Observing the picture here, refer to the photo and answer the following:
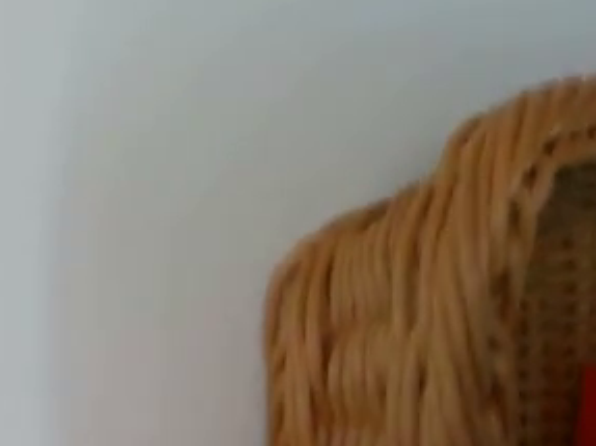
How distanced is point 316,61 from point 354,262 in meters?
0.050

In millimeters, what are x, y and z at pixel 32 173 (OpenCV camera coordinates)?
(-46, -9, 226)

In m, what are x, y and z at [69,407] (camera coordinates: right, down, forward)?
(-0.041, 0.033, 0.233)

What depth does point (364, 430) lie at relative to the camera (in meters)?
0.239

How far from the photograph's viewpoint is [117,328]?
0.784ft

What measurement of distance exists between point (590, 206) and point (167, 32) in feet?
0.403

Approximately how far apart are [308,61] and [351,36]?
0.016m

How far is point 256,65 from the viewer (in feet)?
0.858

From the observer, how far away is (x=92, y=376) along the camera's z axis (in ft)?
0.774

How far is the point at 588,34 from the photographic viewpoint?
35.1cm

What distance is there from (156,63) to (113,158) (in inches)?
0.83

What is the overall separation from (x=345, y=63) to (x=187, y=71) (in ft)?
0.148

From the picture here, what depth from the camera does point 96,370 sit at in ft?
0.775

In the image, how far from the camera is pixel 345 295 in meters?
0.248

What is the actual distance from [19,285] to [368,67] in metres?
0.100

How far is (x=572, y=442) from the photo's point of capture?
1.040ft

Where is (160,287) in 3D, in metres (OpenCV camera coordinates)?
(-0.026, 0.012, 0.245)

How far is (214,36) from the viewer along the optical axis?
254mm
